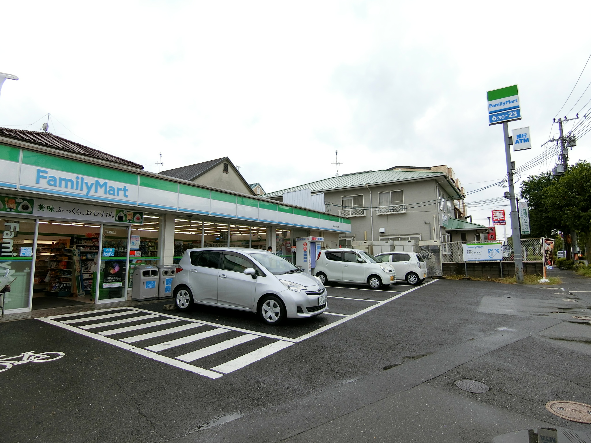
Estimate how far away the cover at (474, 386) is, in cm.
365.9
